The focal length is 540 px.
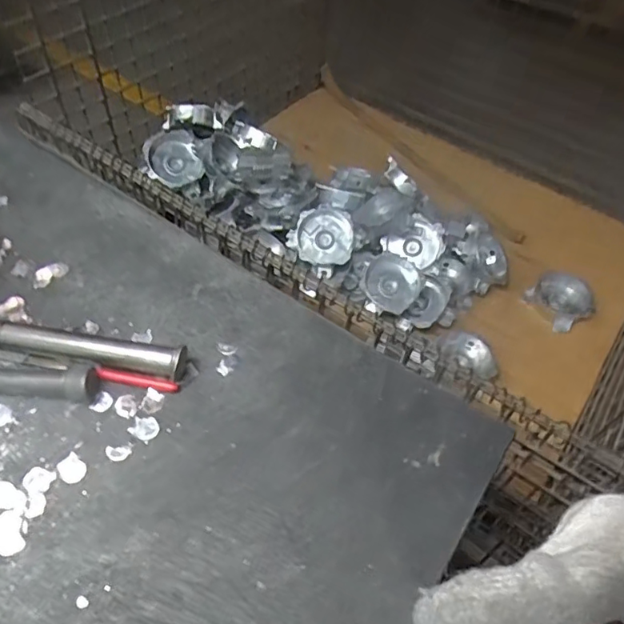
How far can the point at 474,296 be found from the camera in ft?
4.08

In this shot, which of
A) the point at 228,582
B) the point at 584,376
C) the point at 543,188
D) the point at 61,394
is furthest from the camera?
the point at 543,188

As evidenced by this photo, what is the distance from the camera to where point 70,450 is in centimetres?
34.5

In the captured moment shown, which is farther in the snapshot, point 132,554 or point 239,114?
point 239,114

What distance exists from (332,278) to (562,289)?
1.742ft

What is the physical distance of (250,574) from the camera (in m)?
0.31

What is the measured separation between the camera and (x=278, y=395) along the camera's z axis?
0.38m

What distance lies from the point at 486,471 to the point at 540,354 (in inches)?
36.11

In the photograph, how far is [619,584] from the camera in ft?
0.65

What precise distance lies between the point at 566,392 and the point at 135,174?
95.5cm

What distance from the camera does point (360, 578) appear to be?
310 mm

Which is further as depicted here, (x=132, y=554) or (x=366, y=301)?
(x=366, y=301)

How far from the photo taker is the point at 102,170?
38.64 inches

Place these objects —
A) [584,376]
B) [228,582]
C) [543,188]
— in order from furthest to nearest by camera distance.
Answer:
[543,188], [584,376], [228,582]

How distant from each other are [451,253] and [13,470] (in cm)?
107.2

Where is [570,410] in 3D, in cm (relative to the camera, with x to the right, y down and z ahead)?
(53.8, 20.4, 113.3)

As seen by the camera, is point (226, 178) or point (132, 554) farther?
point (226, 178)

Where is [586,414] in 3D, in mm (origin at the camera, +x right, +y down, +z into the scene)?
(561, 209, 1112)

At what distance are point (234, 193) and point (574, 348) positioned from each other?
0.85 metres

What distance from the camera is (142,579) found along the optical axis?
0.30 m

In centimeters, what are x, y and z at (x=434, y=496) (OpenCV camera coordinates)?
(7.7, 11.5, 34.0)

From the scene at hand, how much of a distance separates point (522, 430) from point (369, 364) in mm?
418

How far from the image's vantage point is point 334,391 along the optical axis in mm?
382
